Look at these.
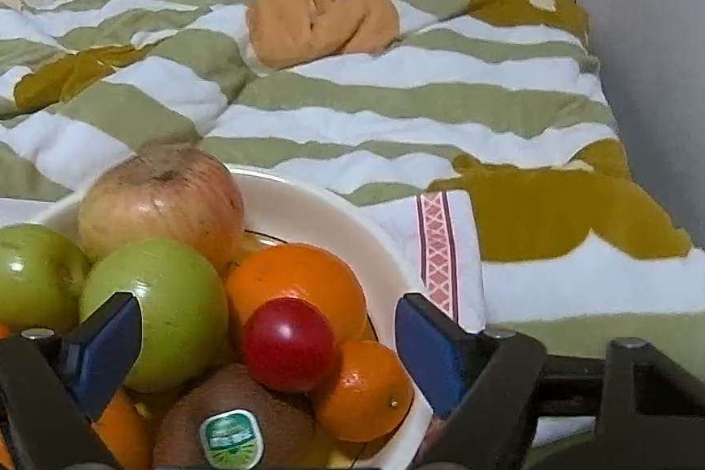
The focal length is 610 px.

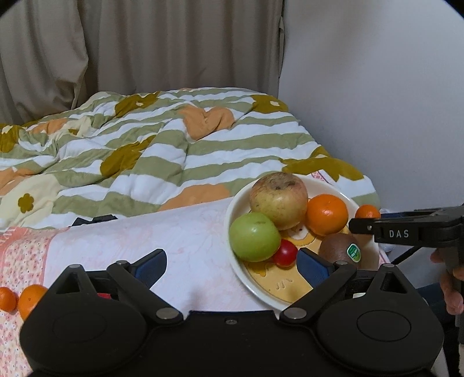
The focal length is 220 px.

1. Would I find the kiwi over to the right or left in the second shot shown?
right
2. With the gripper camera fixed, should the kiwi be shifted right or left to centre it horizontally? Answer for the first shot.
right
